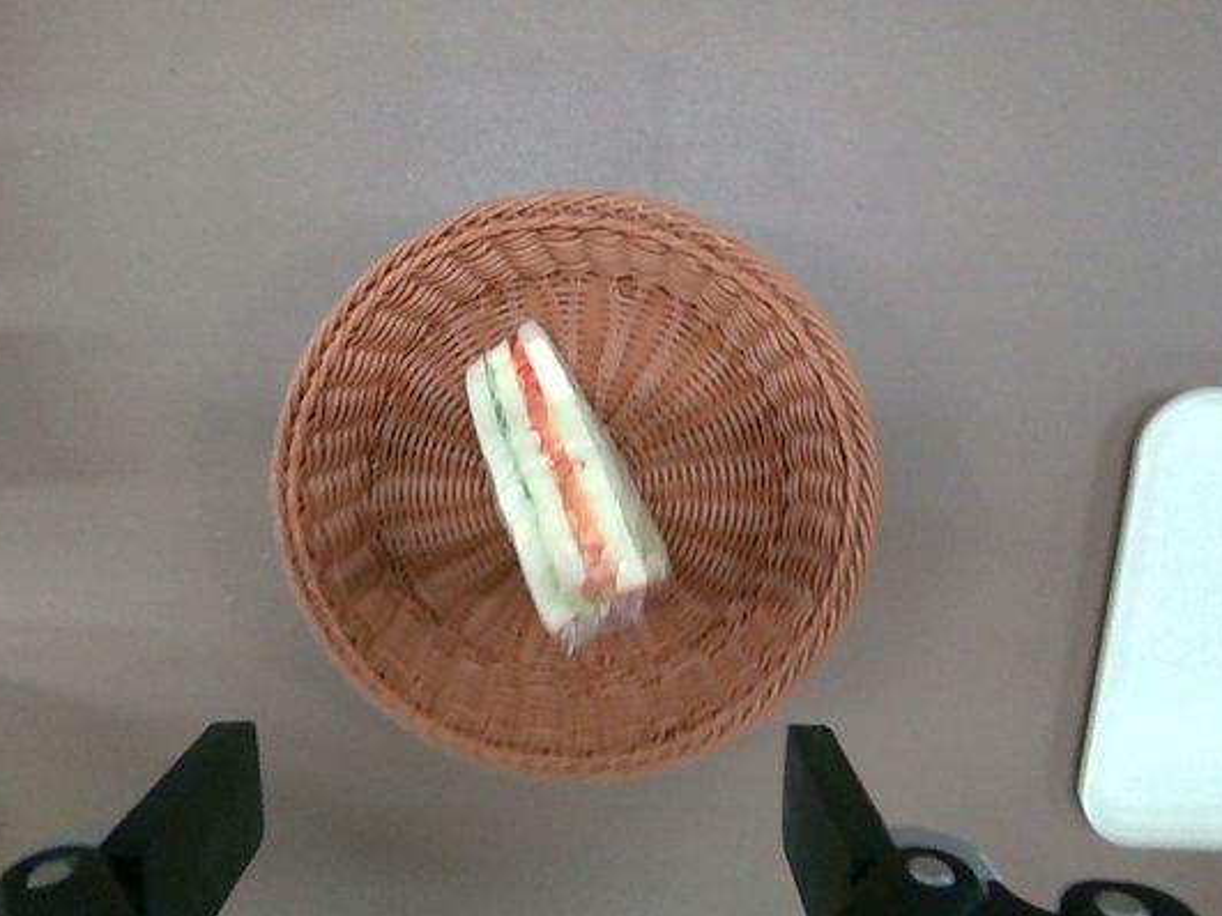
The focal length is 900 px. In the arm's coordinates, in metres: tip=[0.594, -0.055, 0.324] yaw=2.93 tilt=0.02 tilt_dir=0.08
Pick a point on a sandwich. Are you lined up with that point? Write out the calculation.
Sandwich: at (555, 493)
Spot straight below the gripper: (575, 483)
Error right in the picture ≈ -0.009 m
Error up in the picture ≈ -0.004 m
Picture right, in the arm's axes = (cos(yaw), sin(yaw)) = (cos(2.93), sin(2.93)) = (-0.978, 0.210)
Picture up, in the arm's axes = (-sin(yaw), cos(yaw)) = (-0.210, -0.978)
Move = error right * picture right + error up * picture up = -0.009 * (-0.978, 0.210) + (-0.004) * (-0.210, -0.978) = (0.010, 0.002) m
New position = tip + move = (0.594, -0.055) + (0.010, 0.002) = (0.604, -0.053) m
Distance to move = sqrt(0.010^2 + 0.002^2) = 0.010 m
Lined up (within 0.02 m)? 0.010 < 0.02, so yes
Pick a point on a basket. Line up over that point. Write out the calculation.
Basket: at (369, 578)
Spot straight below the gripper: (575, 483)
Error right in the picture ≈ -0.114 m
Error up in the picture ≈ -0.066 m
Picture right, in the arm's axes = (cos(yaw), sin(yaw)) = (cos(2.93), sin(2.93)) = (-0.978, 0.210)
Picture up, in the arm's axes = (-sin(yaw), cos(yaw)) = (-0.210, -0.978)
Move = error right * picture right + error up * picture up = -0.114 * (-0.978, 0.210) + (-0.066) * (-0.210, -0.978) = (0.125, 0.041) m
New position = tip + move = (0.594, -0.055) + (0.125, 0.041) = (0.719, -0.014) m
Distance to move = sqrt(0.125^2 + 0.041^2) = 0.132 m
Lined up before the move (within 0.02 m)? 0.132 >= 0.02, so no
